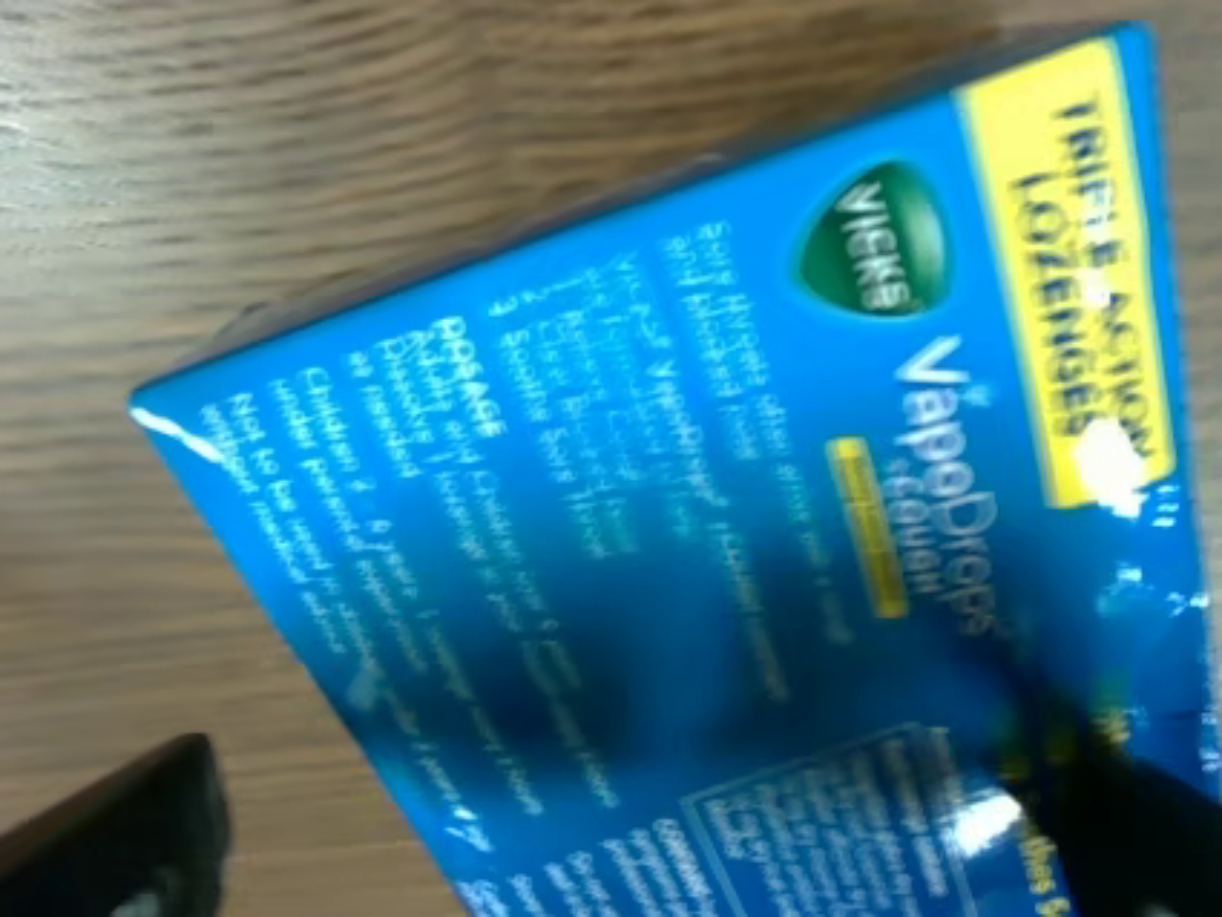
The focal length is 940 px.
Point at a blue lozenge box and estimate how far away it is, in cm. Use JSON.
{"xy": [645, 484], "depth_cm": 6.6}
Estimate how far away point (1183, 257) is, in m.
0.10
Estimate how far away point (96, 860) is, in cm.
7.2
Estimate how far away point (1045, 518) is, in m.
0.07
